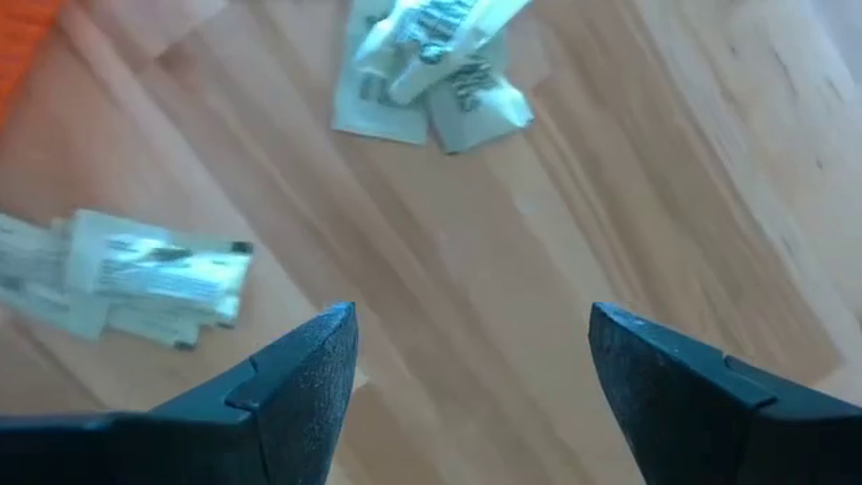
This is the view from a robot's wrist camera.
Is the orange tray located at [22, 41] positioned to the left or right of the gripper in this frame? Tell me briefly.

Looks like left.

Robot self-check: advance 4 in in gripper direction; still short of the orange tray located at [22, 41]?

No

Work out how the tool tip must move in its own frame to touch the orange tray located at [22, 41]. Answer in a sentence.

The gripper should go 5.8 in to the left, 2.7 in up and 2.4 in forward.

